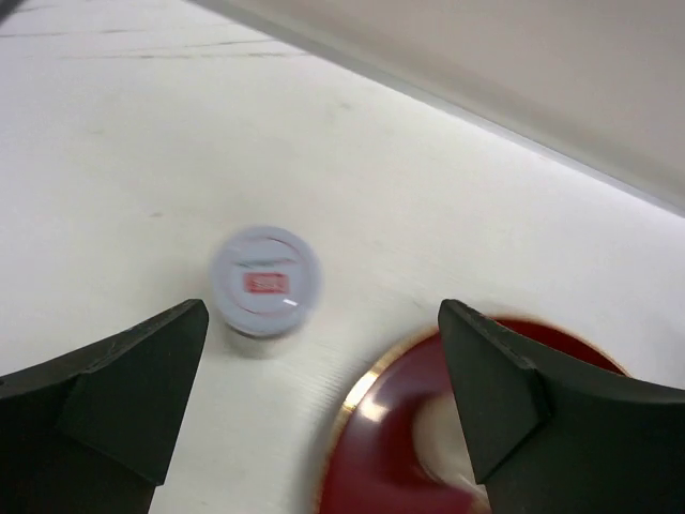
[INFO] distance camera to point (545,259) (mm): 388
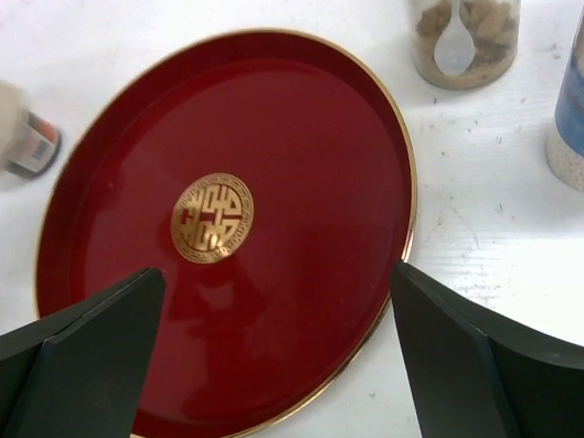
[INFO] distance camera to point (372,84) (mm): 287
